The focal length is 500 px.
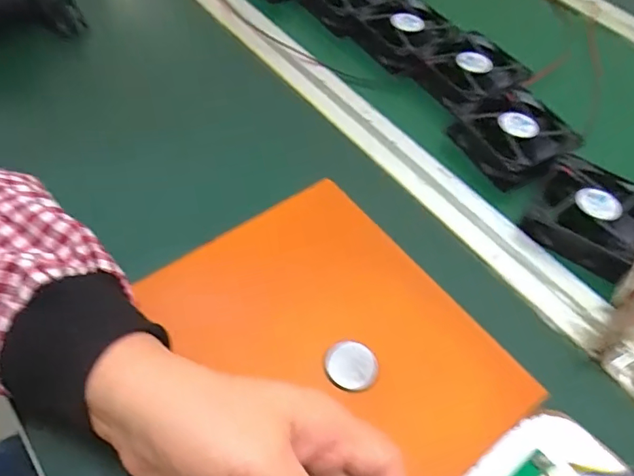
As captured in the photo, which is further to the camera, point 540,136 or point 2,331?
point 540,136

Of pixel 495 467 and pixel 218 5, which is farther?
pixel 218 5

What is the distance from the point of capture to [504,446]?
0.271 m

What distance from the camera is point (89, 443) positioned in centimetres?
26.7

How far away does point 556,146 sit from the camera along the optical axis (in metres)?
0.405

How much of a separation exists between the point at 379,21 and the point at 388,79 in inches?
2.31

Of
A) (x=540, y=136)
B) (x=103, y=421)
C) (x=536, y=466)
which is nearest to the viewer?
(x=103, y=421)

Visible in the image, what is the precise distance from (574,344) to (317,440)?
8.08 inches

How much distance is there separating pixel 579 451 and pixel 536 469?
0.028 metres

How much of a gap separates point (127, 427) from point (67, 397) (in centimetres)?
7.3

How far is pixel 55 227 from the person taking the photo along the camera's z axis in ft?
0.836

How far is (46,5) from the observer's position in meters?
0.467

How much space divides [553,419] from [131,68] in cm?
71.4

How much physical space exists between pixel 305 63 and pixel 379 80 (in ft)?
0.240

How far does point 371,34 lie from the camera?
0.499m

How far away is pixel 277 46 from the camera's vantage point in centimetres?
49.2

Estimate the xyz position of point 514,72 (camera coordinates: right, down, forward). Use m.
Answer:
(0.179, -0.150, 0.458)

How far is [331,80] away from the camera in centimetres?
47.2

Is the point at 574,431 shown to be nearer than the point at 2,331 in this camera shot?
No

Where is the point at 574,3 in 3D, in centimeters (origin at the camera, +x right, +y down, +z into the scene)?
(28.4, -25.8, 55.7)

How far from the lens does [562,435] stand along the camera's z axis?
274mm

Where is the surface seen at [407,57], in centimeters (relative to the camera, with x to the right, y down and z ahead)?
(8.4, -16.7, 46.8)

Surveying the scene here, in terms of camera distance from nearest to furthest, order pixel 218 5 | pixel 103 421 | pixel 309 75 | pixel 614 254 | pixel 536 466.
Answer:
pixel 103 421 → pixel 536 466 → pixel 614 254 → pixel 309 75 → pixel 218 5
